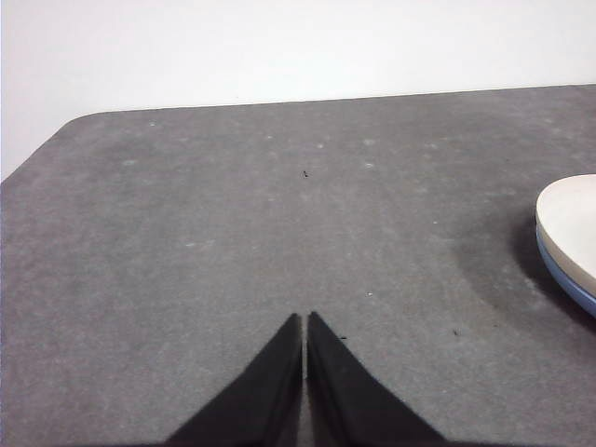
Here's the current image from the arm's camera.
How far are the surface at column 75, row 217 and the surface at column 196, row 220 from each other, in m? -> 0.118 m
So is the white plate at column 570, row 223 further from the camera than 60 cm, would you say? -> No
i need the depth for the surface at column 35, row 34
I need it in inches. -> 23.8 in
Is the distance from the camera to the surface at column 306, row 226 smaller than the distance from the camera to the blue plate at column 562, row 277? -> No
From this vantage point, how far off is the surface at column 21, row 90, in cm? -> 64.3 cm
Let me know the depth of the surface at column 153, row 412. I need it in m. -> 0.234 m
